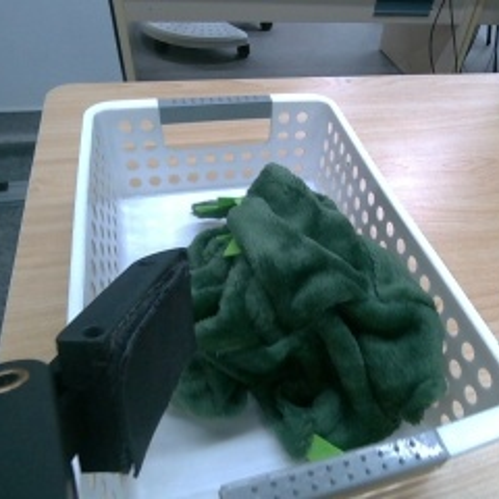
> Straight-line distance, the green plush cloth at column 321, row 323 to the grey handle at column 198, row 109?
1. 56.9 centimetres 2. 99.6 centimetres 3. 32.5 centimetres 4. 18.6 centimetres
4
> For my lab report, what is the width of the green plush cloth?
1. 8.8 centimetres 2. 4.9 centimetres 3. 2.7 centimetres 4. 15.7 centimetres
4
